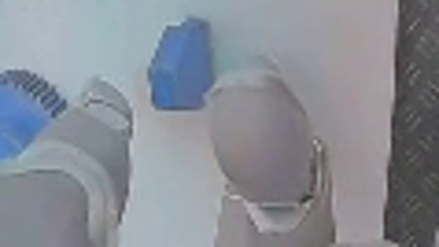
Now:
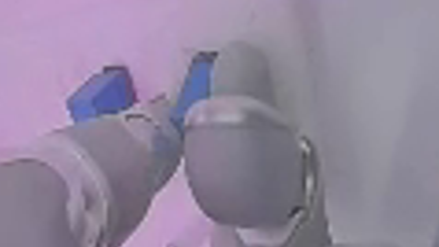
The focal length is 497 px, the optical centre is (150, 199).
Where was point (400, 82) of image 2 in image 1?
out of view
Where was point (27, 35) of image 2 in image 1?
out of view
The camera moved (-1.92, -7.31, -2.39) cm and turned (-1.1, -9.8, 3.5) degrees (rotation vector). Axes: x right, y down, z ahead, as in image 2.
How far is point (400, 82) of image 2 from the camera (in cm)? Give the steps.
In image 1: out of view, so can't triangulate
Depth ≈ 11.0 cm
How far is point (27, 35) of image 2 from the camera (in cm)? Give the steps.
In image 1: out of view, so can't triangulate
Depth ≈ 17.8 cm
